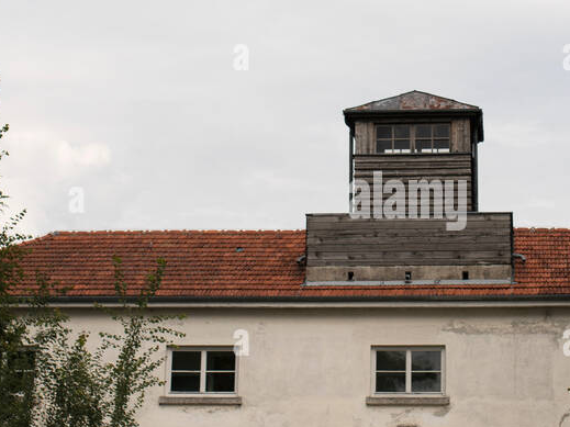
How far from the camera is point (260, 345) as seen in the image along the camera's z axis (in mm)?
26244

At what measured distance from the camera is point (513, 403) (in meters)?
25.0

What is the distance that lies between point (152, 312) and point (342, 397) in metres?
4.40

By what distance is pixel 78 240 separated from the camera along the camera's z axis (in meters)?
30.6

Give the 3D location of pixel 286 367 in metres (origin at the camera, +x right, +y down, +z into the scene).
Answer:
(0.03, 3.23, 25.99)

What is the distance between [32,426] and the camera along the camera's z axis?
64.8 feet

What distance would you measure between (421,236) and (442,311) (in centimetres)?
196

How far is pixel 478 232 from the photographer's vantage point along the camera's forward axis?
26.9 metres

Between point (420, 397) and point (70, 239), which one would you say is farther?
point (70, 239)

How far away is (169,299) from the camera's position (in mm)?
26434

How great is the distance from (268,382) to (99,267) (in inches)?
208

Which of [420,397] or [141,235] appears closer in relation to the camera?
[420,397]

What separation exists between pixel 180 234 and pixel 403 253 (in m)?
6.07

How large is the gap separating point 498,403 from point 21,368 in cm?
996

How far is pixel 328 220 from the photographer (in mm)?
27422

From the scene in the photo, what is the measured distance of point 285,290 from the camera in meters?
26.7

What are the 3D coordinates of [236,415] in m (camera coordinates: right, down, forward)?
(-1.00, 4.21, 25.87)

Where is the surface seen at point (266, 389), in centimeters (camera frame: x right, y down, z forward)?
(-38, 367, 2591)

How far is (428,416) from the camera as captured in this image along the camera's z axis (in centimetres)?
2529

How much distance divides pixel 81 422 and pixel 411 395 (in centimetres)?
825
